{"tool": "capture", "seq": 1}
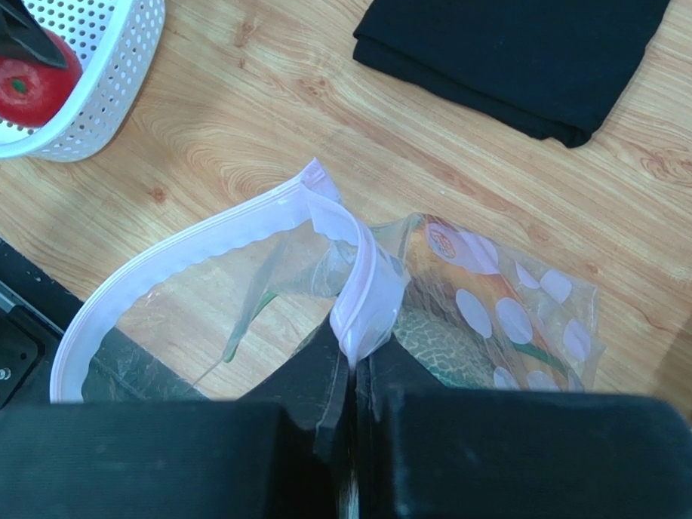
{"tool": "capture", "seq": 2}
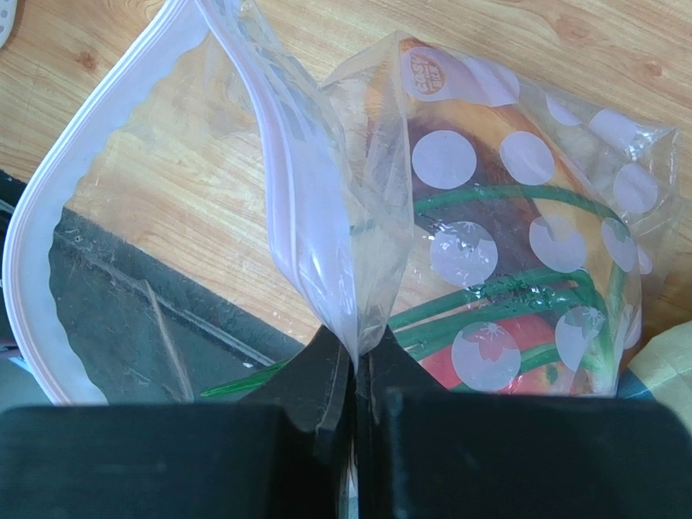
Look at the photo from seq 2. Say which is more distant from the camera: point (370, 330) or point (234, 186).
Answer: Point (234, 186) is the more distant one.
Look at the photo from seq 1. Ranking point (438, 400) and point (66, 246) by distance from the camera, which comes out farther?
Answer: Probably point (66, 246).
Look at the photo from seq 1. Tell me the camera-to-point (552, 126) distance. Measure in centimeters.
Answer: Somewhere near 38.5 centimetres.
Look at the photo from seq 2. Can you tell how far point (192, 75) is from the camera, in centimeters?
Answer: Depth: 33.7 centimetres.
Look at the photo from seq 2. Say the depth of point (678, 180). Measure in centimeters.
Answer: About 27.2 centimetres.
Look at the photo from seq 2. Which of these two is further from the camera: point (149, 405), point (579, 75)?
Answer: Point (579, 75), I'd say.
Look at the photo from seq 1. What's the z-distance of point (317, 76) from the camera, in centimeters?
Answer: Estimated at 43.4 centimetres.
